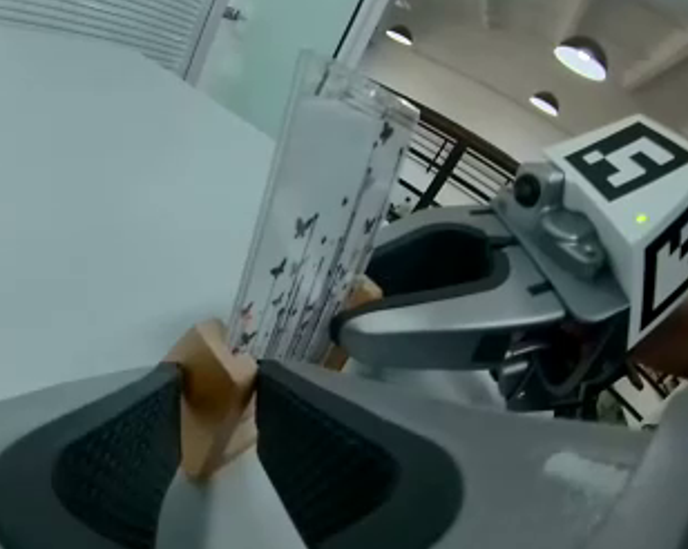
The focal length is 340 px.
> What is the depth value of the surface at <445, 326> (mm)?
146
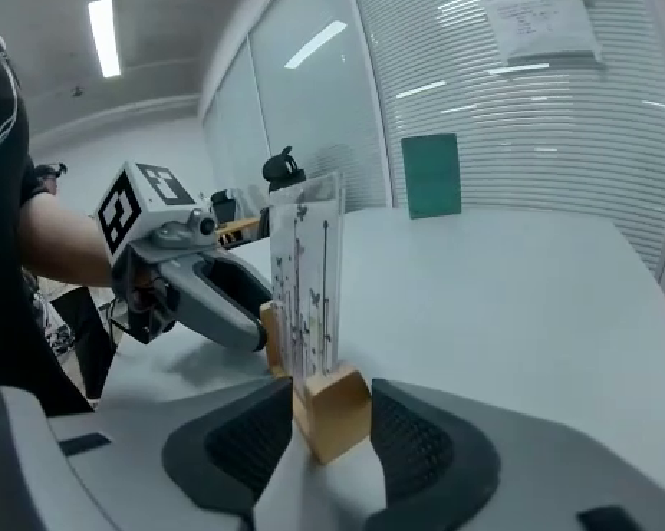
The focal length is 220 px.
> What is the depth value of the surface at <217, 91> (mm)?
2115
